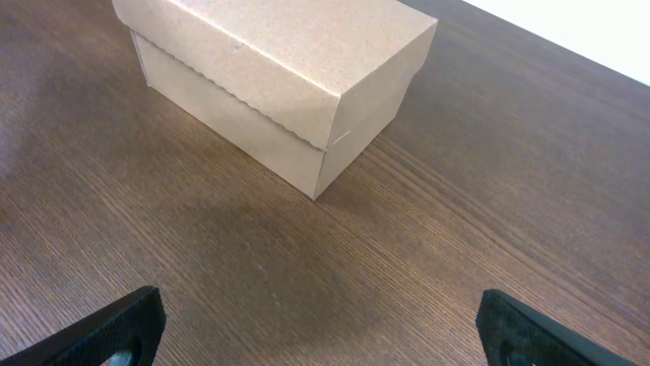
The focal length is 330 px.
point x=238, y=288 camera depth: 20.5 cm
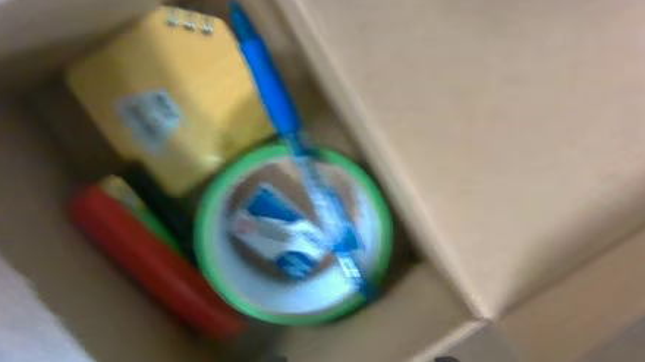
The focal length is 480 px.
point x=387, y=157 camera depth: 17.5 cm
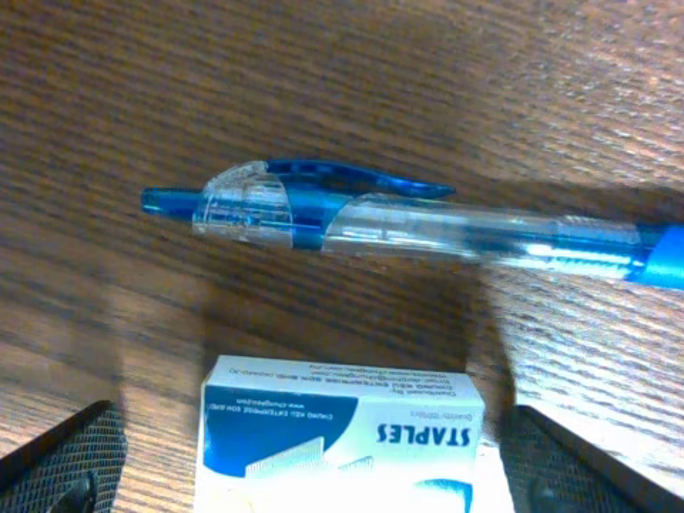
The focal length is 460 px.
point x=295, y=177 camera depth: 8.4 cm
